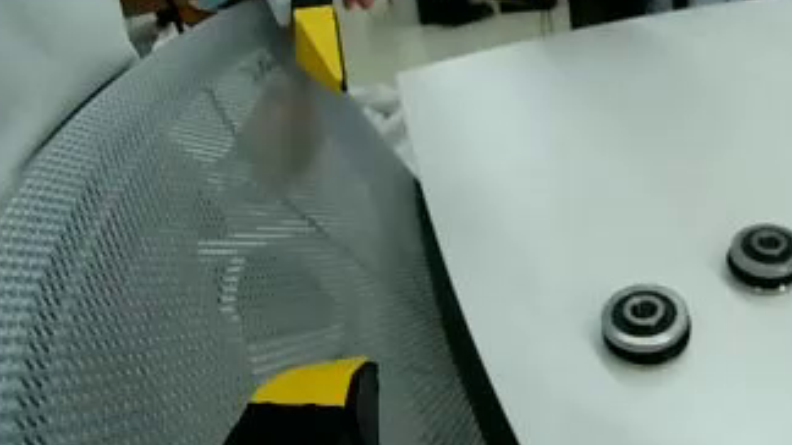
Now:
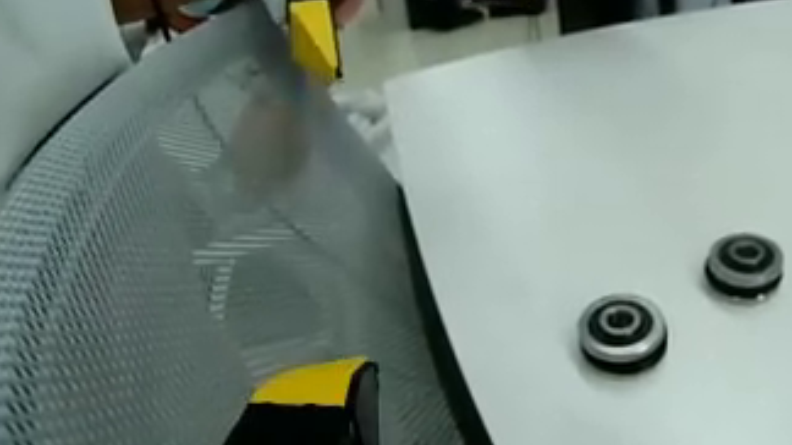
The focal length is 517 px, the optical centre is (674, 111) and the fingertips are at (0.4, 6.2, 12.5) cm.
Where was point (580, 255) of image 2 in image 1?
[597, 248]
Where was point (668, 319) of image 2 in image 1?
[691, 309]
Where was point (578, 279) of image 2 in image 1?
[597, 271]
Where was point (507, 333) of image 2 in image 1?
[528, 325]
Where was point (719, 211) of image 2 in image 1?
[736, 202]
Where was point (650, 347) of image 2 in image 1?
[673, 338]
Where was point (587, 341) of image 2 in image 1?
[611, 331]
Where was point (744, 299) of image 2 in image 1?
[766, 290]
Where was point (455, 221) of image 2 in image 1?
[472, 214]
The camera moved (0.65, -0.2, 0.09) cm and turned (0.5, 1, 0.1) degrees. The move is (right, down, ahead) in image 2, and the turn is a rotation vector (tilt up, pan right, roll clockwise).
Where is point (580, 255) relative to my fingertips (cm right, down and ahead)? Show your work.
Match in image 1: (597, 248)
Lens distortion: small
Corrected for the turn = (597, 248) rotated by (-0.5, -1, -0.1) degrees = (588, 253)
Parallax in x = 588 − 580 = 8 px, too small to triangulate
Depth ≈ 30.0 cm
Right of the camera ≈ -5.6 cm
Down from the camera ≈ 8.7 cm
From the fingertips = (right, down, depth) − fingertips = (-5.6, 8.7, 30.0) − (0.4, 6.2, 12.5) = (-6.0, 2.5, 17.5) cm
Would the fingertips close on that exact spot? no
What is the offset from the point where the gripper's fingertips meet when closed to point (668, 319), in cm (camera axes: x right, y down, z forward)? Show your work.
Match in image 1: (691, 309)
Lens distortion: too large to triangulate
Depth ≈ 25.5 cm
Right of the camera ≈ -0.3 cm
Down from the camera ≈ 10.8 cm
From the fingertips = (right, down, depth) − fingertips = (-0.3, 10.8, 25.5) − (0.4, 6.2, 12.5) = (-0.7, 4.6, 13.0) cm
Would the fingertips close on that exact spot? no
